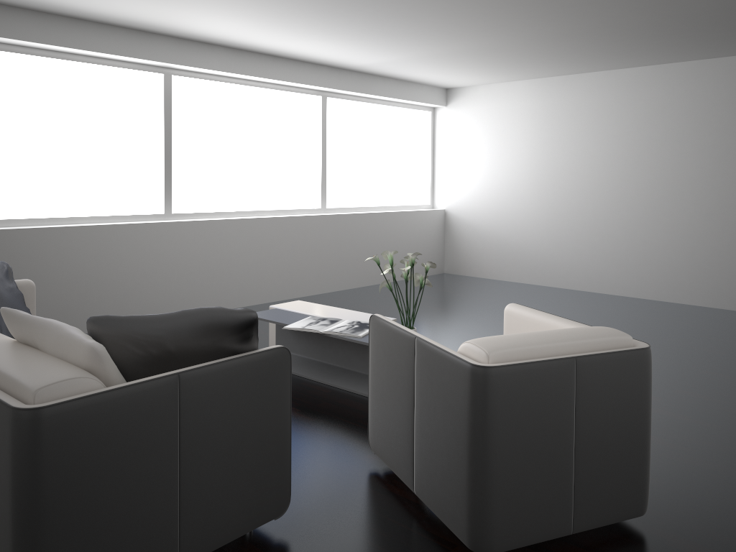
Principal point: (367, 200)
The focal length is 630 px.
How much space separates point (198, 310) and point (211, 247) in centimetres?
394

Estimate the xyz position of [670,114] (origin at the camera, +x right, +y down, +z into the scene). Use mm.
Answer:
(3163, -892, 6607)

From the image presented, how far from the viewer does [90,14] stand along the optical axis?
4.83m

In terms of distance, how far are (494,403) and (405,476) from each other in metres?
0.69

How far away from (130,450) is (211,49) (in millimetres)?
4653

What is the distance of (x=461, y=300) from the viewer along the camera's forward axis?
21.8ft

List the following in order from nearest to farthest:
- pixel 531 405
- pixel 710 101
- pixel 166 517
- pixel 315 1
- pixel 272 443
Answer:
pixel 166 517
pixel 531 405
pixel 272 443
pixel 315 1
pixel 710 101

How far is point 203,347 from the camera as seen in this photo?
2095 millimetres

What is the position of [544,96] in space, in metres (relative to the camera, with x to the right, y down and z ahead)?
(2.11, -1.24, 7.58)

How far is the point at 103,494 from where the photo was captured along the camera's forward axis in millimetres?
1740

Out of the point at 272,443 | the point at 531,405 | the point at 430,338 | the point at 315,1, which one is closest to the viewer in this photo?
the point at 531,405

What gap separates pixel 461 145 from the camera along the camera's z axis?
8400 millimetres

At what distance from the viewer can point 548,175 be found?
756 cm

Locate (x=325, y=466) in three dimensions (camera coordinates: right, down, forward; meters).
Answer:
(-0.19, 1.16, 2.75)

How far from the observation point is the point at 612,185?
7.04 m

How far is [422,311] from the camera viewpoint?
6.06 m

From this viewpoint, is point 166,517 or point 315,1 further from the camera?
point 315,1

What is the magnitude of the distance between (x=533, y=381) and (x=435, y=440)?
0.44 meters

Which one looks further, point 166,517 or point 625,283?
point 625,283

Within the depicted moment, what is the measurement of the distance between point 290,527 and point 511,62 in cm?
537

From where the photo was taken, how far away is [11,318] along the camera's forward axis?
207cm

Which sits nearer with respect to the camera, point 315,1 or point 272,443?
point 272,443

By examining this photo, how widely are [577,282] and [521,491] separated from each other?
5.62 m
